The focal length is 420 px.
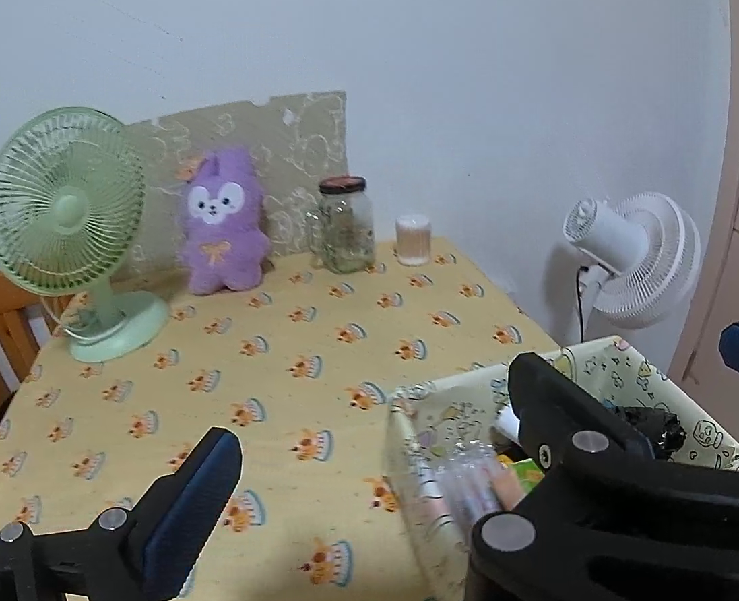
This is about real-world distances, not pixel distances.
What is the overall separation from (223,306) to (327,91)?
379 mm

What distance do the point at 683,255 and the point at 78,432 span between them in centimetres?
93.0

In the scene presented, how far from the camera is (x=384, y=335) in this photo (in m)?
0.489

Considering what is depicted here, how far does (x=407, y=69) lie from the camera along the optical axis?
0.628 meters

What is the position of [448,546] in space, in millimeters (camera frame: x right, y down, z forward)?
(34, 111, 162)

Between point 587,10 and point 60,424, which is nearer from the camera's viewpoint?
point 60,424

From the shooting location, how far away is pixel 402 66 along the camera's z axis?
62.5cm

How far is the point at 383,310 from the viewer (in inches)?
21.40

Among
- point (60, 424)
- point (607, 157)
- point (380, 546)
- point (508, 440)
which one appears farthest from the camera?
point (607, 157)

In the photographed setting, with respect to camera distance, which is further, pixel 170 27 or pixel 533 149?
pixel 533 149

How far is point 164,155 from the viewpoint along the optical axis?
1.976ft

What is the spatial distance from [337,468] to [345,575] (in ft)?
0.324

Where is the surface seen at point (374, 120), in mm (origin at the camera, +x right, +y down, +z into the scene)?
(4, -305, 661)

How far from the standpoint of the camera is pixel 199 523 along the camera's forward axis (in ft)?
0.270

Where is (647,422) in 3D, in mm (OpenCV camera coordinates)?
(182, 80, 220)

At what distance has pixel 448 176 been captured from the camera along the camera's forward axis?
734 mm

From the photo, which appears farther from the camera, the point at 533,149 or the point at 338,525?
the point at 533,149

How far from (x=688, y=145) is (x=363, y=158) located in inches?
34.60

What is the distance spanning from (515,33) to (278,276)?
617mm

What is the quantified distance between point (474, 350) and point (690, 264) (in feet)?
1.612

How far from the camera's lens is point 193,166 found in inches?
23.45

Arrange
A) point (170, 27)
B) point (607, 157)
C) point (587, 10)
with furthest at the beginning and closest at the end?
point (607, 157)
point (587, 10)
point (170, 27)

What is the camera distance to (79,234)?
372mm
